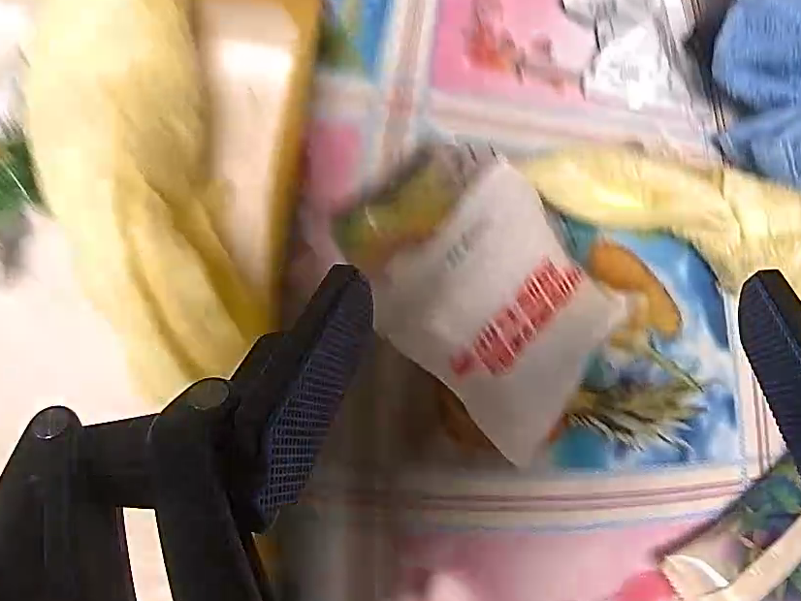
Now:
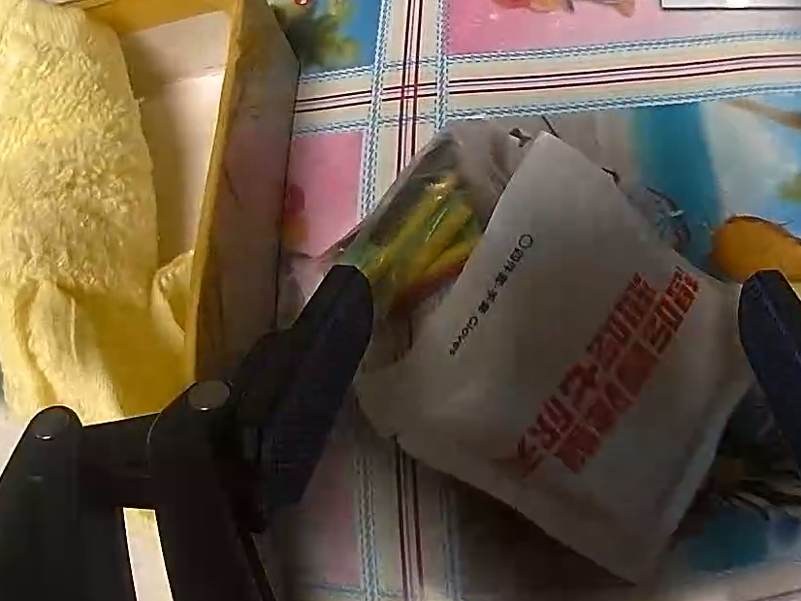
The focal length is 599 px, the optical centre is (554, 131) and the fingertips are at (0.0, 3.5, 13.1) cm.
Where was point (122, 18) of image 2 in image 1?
out of view
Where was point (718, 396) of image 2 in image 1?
[585, 347]
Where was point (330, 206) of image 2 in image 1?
[331, 172]
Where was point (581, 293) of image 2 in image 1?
[512, 264]
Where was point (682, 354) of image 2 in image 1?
[567, 316]
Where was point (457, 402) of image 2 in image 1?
[428, 317]
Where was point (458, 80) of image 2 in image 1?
[436, 107]
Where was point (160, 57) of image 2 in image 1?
[208, 20]
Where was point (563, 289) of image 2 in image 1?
[501, 260]
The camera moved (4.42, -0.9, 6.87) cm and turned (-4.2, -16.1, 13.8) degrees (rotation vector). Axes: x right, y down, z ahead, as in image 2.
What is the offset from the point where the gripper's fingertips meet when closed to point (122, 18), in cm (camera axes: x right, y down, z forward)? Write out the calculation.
Match in image 1: out of view, so can't triangulate
Depth ≈ 14.3 cm
Right of the camera ≈ -12.9 cm
Down from the camera ≈ -3.4 cm
Offset = (right, down, depth) - fingertips = (-12.9, -3.4, 14.3) - (0.0, 3.5, 13.1) = (-12.9, -6.9, 1.2) cm
Between the fingers? no
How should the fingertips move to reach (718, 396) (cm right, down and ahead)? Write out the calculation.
Match in image 1: (585, 347)
Lens distortion: too large to triangulate
Depth ≈ 11.5 cm
Right of the camera ≈ 3.5 cm
Down from the camera ≈ 5.6 cm
Offset = (right, down, depth) - fingertips = (3.5, 5.6, 11.5) - (0.0, 3.5, 13.1) = (3.5, 2.1, -1.6) cm
Between the fingers? maybe
